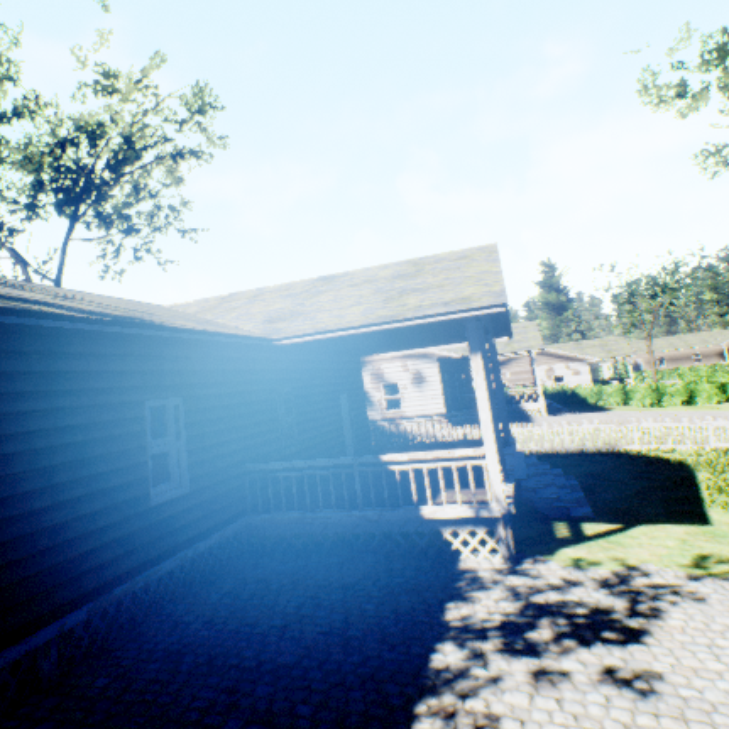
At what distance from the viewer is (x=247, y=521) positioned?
11011 millimetres

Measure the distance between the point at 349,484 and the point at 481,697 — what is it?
8164mm

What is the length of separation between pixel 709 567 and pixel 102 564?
9.26 meters

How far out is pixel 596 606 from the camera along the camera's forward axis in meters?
8.21

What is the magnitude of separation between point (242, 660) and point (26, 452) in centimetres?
352

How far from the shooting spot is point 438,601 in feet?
27.4

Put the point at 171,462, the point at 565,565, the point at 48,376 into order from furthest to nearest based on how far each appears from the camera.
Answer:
1. the point at 171,462
2. the point at 565,565
3. the point at 48,376

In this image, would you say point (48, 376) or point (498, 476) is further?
point (498, 476)

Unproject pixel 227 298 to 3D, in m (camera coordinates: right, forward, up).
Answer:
(-4.26, 16.19, 2.04)

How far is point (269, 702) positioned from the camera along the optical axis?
587 cm

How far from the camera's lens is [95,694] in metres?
6.13

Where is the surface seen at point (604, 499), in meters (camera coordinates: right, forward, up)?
(5.66, 14.11, -3.15)

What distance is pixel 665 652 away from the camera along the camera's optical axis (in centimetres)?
700

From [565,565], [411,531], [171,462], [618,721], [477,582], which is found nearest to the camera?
[618,721]

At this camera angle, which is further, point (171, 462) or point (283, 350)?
point (283, 350)

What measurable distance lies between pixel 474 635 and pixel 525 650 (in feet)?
2.05

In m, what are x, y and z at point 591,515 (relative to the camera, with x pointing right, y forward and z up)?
(4.65, 12.33, -3.07)

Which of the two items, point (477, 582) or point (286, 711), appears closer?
point (286, 711)

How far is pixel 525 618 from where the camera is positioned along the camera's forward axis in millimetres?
7833

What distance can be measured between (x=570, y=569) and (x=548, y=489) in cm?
372

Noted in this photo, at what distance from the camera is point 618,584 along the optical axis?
354 inches

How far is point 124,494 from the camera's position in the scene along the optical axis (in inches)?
307

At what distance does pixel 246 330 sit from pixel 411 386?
18604mm
